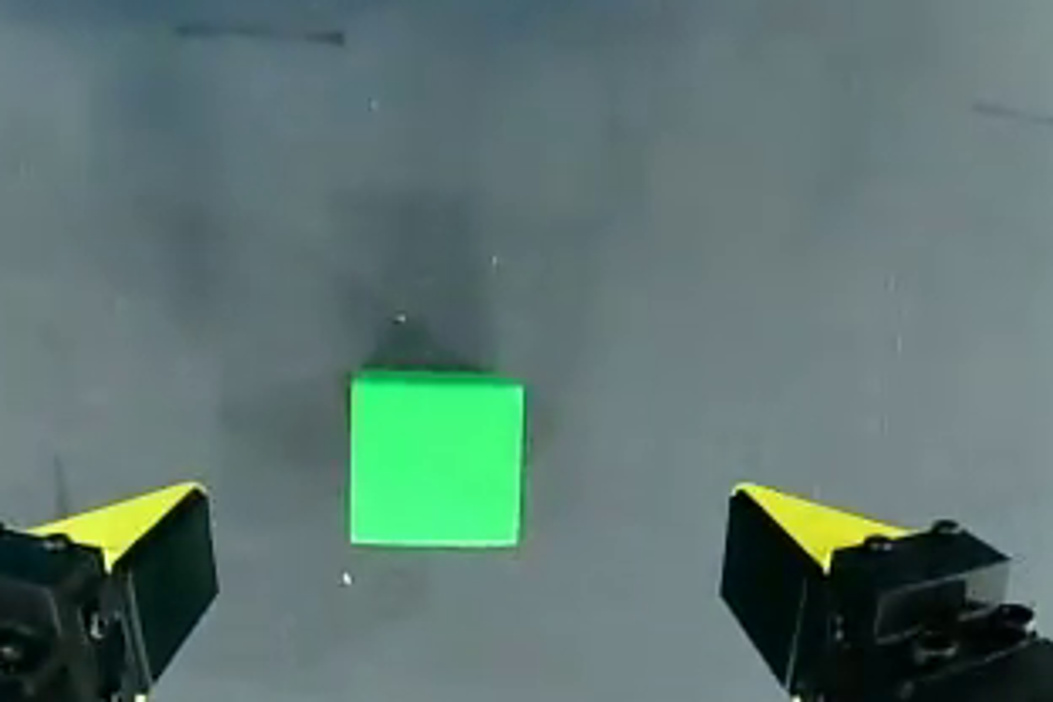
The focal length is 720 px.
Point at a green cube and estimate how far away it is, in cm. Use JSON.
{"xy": [433, 460], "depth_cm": 11.4}
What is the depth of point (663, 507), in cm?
14.6
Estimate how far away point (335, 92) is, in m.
0.146
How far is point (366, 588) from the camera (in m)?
0.137
